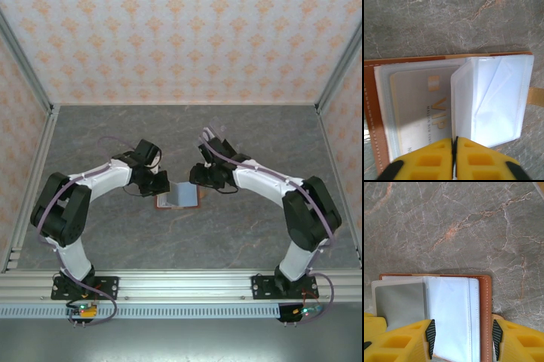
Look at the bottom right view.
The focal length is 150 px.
The lateral shift required before the jaws line up with the holder at pixel (x=486, y=306) is 23 millimeters to the right.
